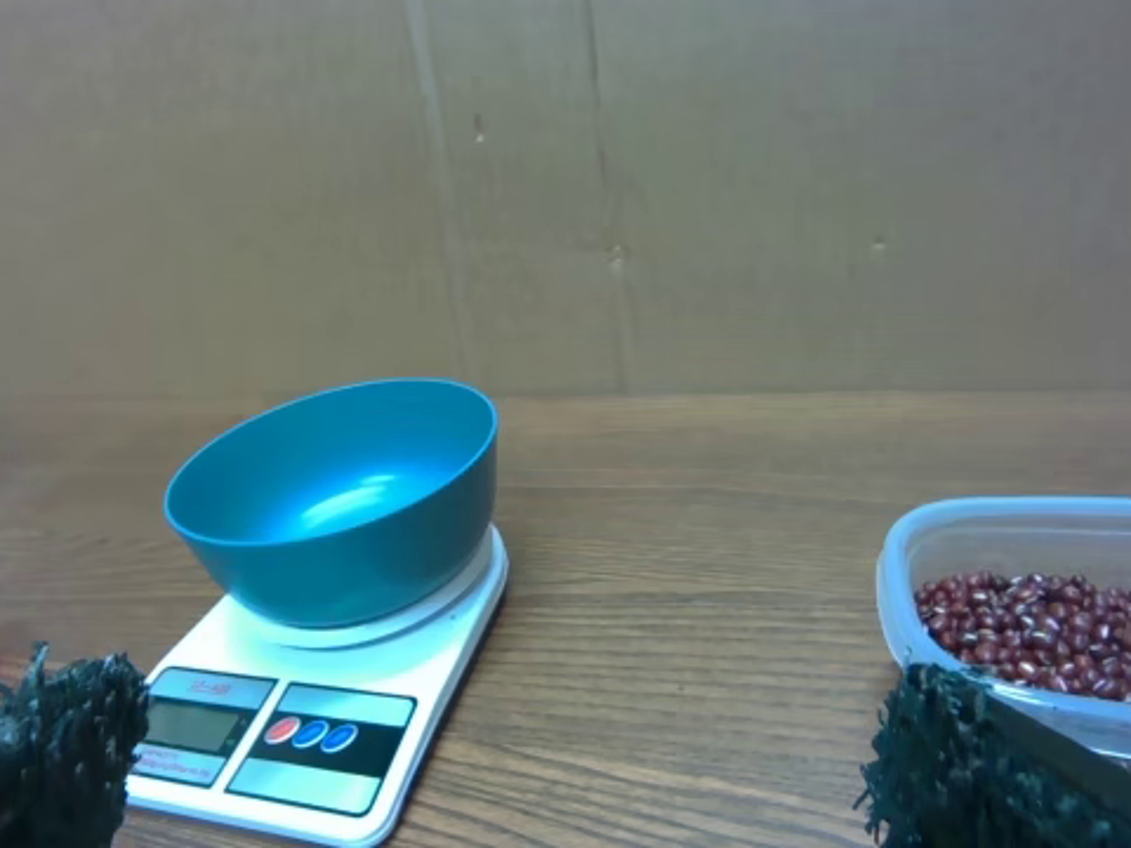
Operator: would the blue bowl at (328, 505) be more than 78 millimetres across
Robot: yes
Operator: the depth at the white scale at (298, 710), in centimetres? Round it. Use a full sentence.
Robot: From the viewpoint of this photo, the white scale at (298, 710) is 34 centimetres away.
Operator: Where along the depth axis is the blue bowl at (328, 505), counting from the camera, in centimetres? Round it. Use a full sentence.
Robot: The z-distance from the camera to the blue bowl at (328, 505) is 46 centimetres.
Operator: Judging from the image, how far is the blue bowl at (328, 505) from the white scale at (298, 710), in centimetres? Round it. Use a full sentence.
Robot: Measured point to point, the blue bowl at (328, 505) and the white scale at (298, 710) are 14 centimetres apart.
